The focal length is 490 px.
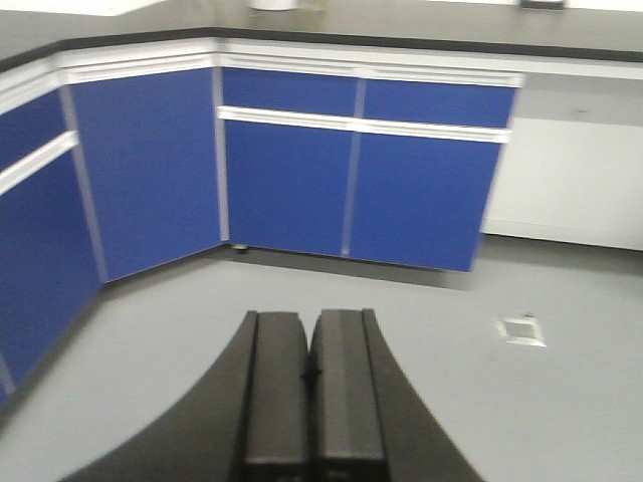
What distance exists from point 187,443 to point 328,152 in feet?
4.370

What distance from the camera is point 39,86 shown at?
103.1 cm

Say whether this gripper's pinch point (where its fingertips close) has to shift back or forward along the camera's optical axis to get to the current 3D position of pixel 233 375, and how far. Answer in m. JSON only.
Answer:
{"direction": "back", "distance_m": 0.032}

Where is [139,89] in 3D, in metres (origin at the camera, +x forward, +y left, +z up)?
(1.204, 0.410, 0.312)

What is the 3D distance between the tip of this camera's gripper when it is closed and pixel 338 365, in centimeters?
2.3

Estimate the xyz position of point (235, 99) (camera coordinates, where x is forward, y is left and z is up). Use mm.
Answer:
(1343, 198, 322)

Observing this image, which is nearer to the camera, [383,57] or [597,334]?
[383,57]

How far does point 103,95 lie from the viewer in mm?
1163

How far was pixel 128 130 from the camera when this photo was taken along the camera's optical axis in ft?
4.046

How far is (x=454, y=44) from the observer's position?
117.8cm

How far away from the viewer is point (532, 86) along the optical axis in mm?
1548

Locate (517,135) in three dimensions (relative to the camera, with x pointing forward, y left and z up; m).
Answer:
(1.632, -0.685, 0.275)

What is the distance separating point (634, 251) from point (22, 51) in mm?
1977

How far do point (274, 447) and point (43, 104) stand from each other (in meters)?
1.161

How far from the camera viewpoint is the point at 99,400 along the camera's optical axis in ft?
3.709

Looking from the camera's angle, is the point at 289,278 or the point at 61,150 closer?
the point at 61,150

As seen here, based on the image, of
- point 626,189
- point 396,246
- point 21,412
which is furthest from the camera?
point 626,189

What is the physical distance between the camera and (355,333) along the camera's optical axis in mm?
110

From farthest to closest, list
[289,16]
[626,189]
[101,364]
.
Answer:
[626,189] → [289,16] → [101,364]

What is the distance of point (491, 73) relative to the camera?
121.7 cm

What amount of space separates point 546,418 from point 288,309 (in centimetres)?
69.6

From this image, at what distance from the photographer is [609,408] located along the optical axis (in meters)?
1.181

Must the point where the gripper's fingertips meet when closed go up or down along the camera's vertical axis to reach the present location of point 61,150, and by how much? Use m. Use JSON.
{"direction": "up", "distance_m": 0.186}

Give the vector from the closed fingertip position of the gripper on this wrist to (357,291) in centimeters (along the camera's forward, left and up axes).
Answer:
(140.4, -14.8, -19.5)

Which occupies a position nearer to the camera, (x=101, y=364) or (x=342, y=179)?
(x=101, y=364)

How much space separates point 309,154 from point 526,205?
85.8 cm

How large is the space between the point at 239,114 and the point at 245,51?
0.176 meters
